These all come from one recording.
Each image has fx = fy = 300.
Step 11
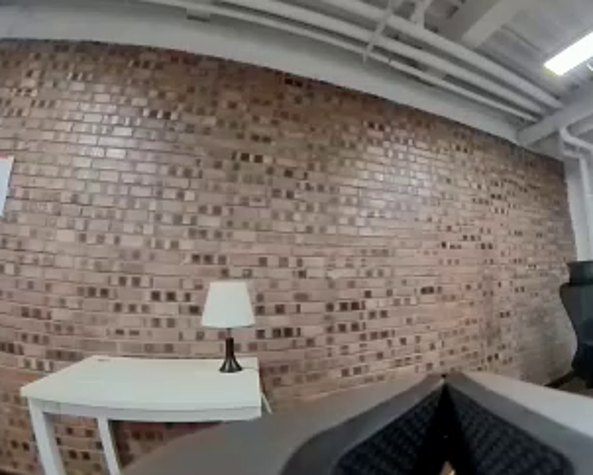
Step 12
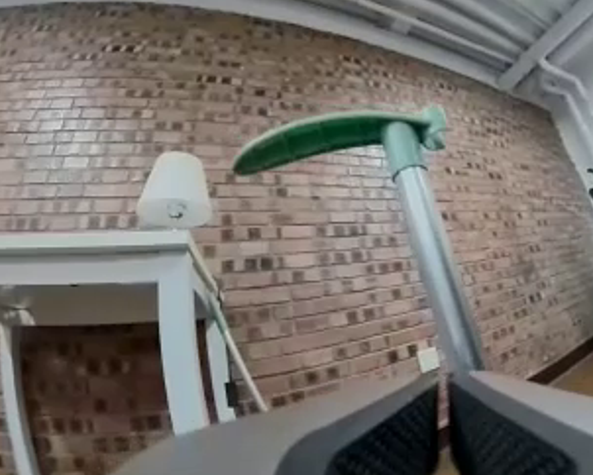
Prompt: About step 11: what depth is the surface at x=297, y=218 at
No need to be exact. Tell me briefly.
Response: Approximately 158 centimetres.

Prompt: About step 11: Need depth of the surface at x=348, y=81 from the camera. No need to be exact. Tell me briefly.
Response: Depth: 175 centimetres.

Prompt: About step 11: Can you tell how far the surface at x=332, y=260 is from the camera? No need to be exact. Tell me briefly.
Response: It's about 158 centimetres away.

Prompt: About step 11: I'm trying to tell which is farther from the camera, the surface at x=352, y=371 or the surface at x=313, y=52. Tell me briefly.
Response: The surface at x=313, y=52 is deeper.

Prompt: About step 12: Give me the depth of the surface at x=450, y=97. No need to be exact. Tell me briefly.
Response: It's roughly 169 centimetres from the lens.

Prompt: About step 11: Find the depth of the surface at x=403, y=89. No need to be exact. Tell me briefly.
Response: The camera is 182 centimetres from the surface at x=403, y=89.

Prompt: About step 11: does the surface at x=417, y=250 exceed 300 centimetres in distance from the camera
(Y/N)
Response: N

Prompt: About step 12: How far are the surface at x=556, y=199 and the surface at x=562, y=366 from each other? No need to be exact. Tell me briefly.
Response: 124 centimetres

